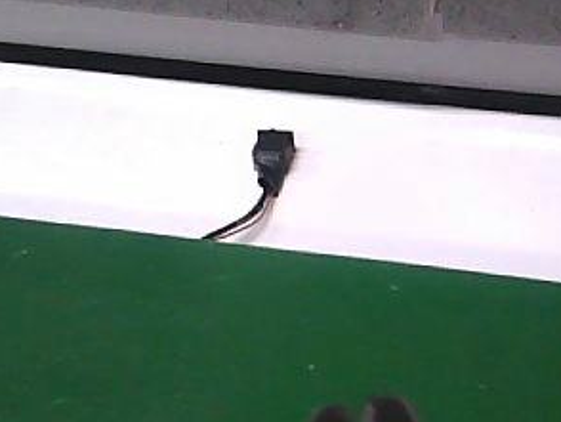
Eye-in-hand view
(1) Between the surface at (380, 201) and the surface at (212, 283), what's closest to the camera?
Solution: the surface at (212, 283)
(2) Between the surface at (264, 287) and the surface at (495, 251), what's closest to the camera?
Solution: the surface at (264, 287)
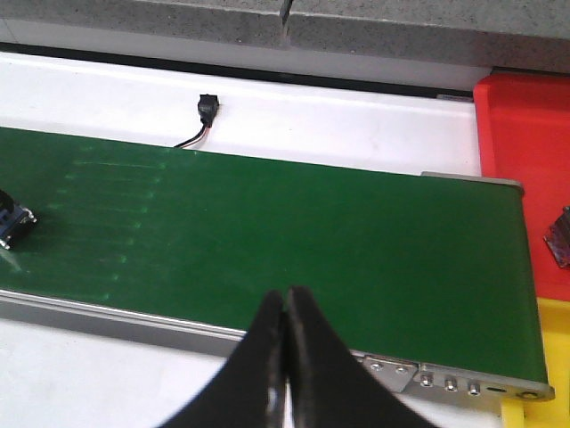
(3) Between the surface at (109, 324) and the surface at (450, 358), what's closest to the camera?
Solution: the surface at (450, 358)
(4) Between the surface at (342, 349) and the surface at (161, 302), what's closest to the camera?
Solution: the surface at (342, 349)
